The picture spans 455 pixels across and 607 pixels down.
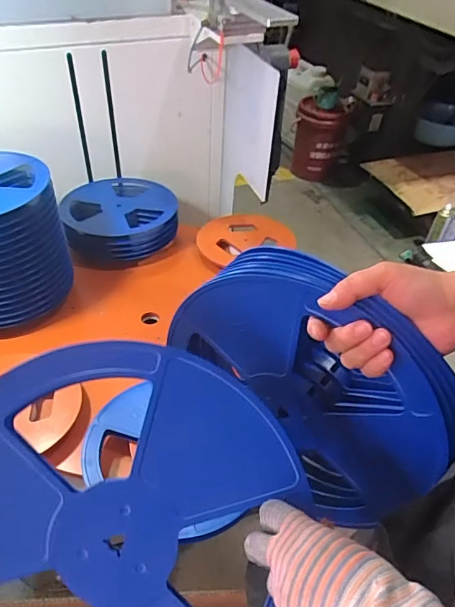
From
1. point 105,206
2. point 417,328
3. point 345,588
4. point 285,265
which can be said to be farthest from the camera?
point 105,206

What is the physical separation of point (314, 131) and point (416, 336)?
252.7 cm

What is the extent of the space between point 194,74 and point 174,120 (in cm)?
15.4

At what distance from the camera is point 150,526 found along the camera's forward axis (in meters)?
0.342

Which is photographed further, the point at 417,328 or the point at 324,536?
the point at 417,328

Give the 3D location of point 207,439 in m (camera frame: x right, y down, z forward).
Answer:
(-0.017, 0.115, 0.372)

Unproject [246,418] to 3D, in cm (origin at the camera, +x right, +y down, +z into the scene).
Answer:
(1.5, 9.8, 37.9)

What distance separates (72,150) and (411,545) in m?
1.337

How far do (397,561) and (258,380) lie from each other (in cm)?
21.1

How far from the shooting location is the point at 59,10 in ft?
4.968

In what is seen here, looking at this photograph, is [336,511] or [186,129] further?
[186,129]

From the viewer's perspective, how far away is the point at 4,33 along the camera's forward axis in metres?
1.111

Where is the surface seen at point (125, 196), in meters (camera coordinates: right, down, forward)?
(-0.284, -0.282, 1.301)

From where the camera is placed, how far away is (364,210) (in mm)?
2576

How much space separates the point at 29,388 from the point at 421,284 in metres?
0.315

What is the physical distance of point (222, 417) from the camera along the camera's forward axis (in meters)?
0.377

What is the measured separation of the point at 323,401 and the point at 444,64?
2.568 m

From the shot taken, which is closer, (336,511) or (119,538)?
(119,538)

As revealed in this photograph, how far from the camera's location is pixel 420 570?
34.5cm

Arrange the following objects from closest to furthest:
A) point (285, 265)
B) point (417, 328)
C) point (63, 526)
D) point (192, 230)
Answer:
point (63, 526) → point (417, 328) → point (285, 265) → point (192, 230)

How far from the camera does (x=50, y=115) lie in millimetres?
1281

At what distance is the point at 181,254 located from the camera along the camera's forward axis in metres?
1.281

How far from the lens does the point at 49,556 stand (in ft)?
1.078
